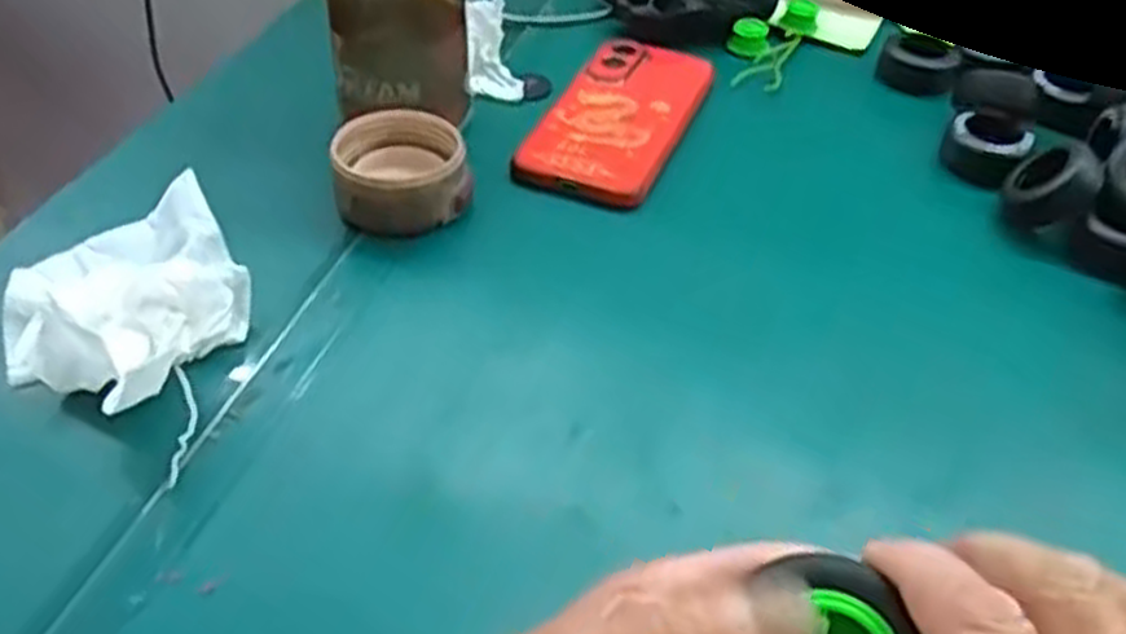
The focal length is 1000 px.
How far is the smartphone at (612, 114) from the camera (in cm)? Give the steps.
Edge pixels: (659, 47), (571, 194)
Real span parallel to the image plane ~ 10.2 cm
Span in the image = sqrt((659 - 571)**2 + (194 - 47)**2) = 171 px
Depth = focal length * real span / span in the image = 1000 * 10.2 / 171 = 59.6 cm
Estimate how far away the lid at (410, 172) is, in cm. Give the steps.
Edge pixels: (331, 172), (472, 173)
Real span parallel to the image plane ~ 7.4 cm
Span in the image = sqrt((472 - 331)**2 + (173 - 172)**2) = 141 px
Depth = focal length * real span / span in the image = 1000 * 7.4 / 141 = 52.5 cm
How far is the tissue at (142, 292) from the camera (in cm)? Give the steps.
Edge pixels: (7, 379), (229, 249)
Real span parallel to the image plane ~ 11.5 cm
Span in the image = sqrt((229 - 7)**2 + (379 - 249)**2) = 257 px
Depth = focal length * real span / span in the image = 1000 * 11.5 / 257 = 44.7 cm
